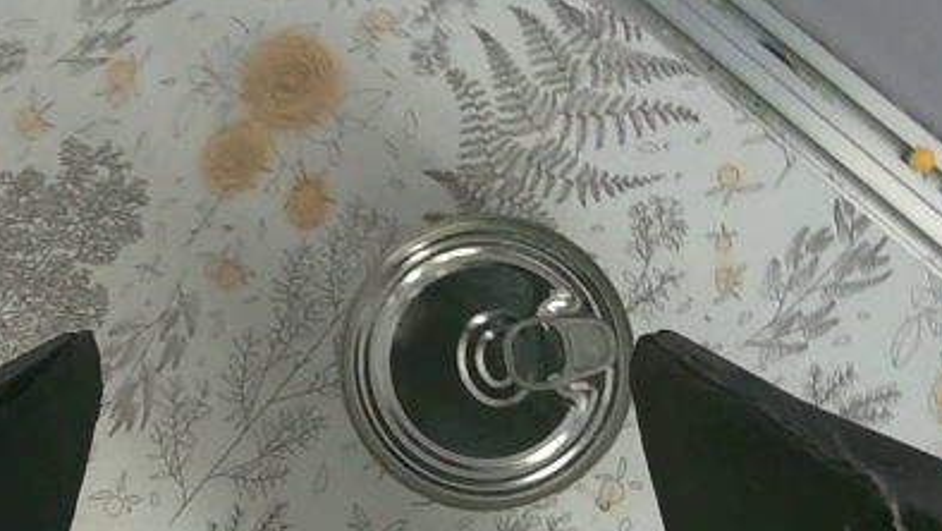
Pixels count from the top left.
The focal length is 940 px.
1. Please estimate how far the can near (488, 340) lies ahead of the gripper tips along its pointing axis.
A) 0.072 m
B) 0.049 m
A) 0.072 m
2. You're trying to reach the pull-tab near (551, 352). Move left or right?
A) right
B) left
A) right
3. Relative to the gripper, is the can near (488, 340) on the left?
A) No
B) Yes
A) No
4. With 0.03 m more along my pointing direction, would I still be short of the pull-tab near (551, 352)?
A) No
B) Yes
B) Yes
